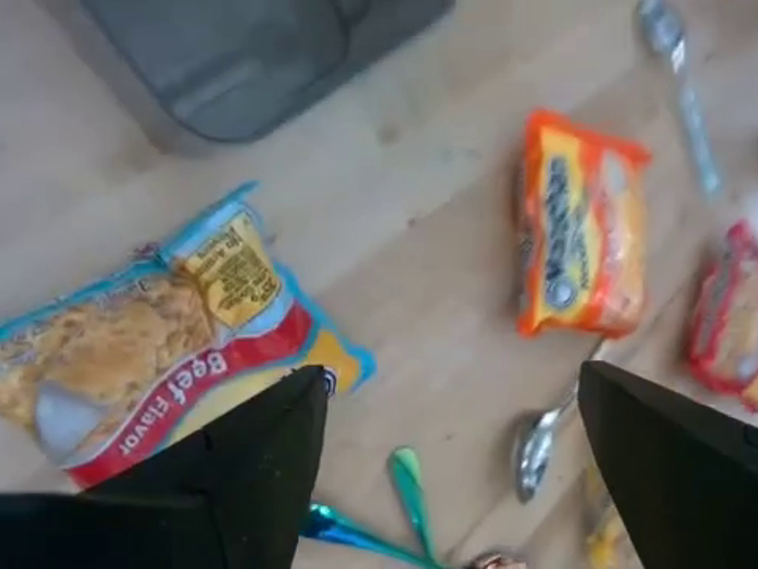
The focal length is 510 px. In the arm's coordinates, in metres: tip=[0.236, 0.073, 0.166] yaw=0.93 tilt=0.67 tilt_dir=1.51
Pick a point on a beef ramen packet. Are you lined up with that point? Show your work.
Beef ramen packet: at (120, 365)
Going straight down, the gripper lands at: (261, 335)
Gap right in the picture ≈ -0.053 m
Gap up in the picture ≈ -0.009 m
Picture right, in the arm's axes = (cos(yaw), sin(yaw)) = (cos(0.93), sin(0.93)) = (0.598, 0.802)
Picture up, in the arm's axes = (-sin(yaw), cos(yaw)) = (-0.802, 0.598)
Move = gap right · picture right + gap up · picture up = -0.053 · (0.598, 0.802) + (-0.009) · (-0.802, 0.598) = (-0.024, -0.048) m
Target = tip + move = (0.236, 0.073) + (-0.024, -0.048) = (0.212, 0.025) m
Length of the move = √((-0.024)² + (-0.048)²) = 0.054 m
Lined up (within 0.02 m)? 0.054 ≥ 0.02, so no
